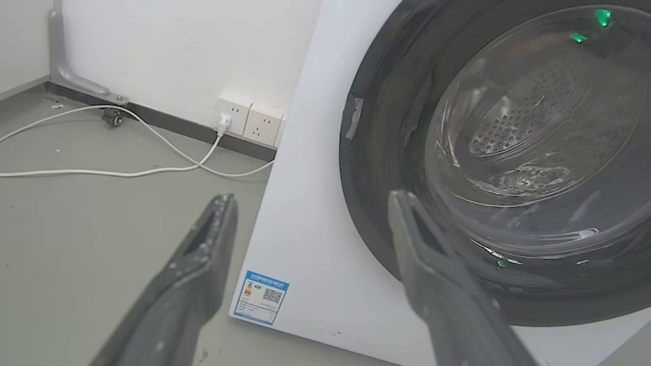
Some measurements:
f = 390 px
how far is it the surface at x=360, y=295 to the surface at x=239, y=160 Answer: 689 millimeters
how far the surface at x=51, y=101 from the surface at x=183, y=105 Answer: 379 millimeters
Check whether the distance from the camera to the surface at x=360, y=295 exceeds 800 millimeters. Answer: no
